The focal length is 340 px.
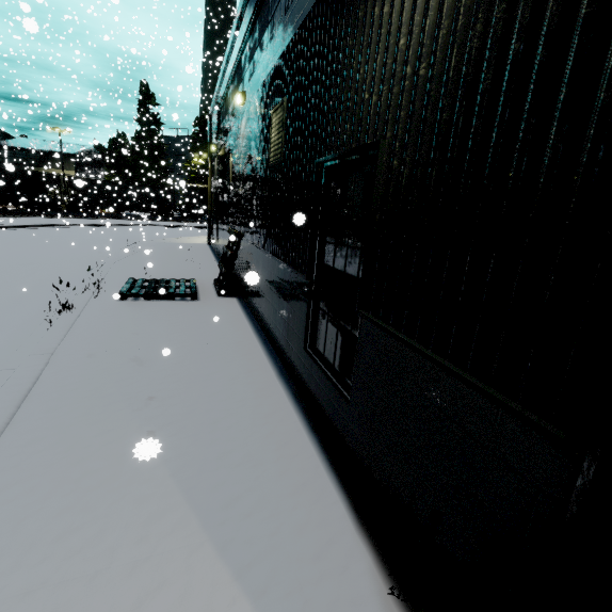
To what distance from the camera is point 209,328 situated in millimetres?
7371

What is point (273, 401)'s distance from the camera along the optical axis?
4808mm

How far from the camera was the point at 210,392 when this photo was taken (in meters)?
4.88

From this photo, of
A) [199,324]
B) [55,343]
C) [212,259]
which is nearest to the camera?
[55,343]

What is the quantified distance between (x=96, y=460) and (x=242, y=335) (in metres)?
3.91

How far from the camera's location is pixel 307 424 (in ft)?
14.3

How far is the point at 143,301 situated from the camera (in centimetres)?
896

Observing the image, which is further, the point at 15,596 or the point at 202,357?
the point at 202,357

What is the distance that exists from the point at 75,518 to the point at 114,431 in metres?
1.16

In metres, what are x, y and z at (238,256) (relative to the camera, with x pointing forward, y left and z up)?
(10.82, 2.16, 1.58)

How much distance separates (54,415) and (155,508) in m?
2.07

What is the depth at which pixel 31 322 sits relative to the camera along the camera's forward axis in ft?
24.9

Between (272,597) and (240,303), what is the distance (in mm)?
7628

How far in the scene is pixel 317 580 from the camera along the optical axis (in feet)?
8.32

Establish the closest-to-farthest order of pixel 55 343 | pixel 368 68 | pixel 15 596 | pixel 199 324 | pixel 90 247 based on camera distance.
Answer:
pixel 15 596 < pixel 368 68 < pixel 55 343 < pixel 199 324 < pixel 90 247

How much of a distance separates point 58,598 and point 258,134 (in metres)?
8.00

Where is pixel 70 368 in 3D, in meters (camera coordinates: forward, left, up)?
(5.23, 3.62, -0.96)

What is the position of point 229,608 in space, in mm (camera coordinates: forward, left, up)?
(2298, 512, -2021)

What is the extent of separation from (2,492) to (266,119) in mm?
7035

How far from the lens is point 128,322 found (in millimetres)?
7339

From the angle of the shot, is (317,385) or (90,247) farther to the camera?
(90,247)

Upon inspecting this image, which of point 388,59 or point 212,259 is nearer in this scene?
point 388,59

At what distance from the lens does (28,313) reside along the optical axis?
26.5ft
